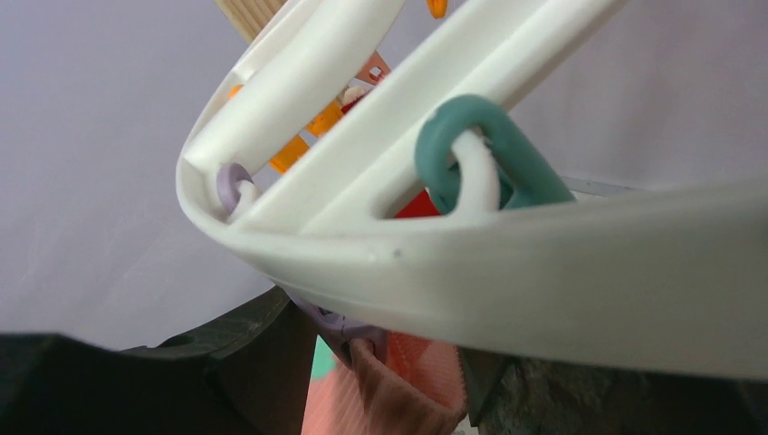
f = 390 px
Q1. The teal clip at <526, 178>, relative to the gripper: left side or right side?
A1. Right.

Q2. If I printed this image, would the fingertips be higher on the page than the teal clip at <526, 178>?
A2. No.

